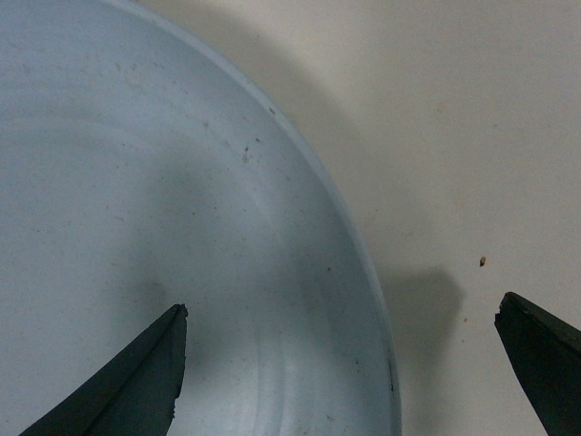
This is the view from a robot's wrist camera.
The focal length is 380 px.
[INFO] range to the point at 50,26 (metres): 0.11
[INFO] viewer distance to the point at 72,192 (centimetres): 12
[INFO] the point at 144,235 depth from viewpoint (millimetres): 118
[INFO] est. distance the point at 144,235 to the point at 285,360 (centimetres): 6
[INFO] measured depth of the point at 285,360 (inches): 4
